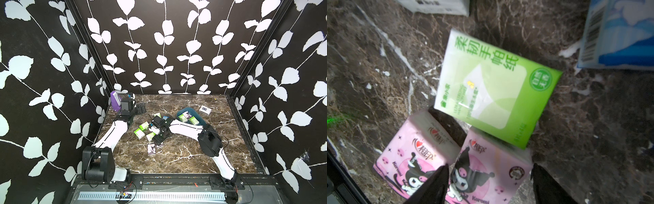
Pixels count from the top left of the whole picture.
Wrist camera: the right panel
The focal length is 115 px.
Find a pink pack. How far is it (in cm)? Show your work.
Location: (486, 155)
Endpoints: (455, 163), (519, 187)
Apparent size = sqrt((519 - 455)^2 + (187 - 163)^2) = 68 px
Real size ≈ 5.2 cm
Depth = focal length * real size / apparent size = 115 * 5.2 / 68 = 8.8 cm
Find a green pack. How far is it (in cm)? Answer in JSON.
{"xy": [495, 88], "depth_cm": 7.2}
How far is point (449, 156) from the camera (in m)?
0.099
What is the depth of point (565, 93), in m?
0.090
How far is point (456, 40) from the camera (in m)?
0.072
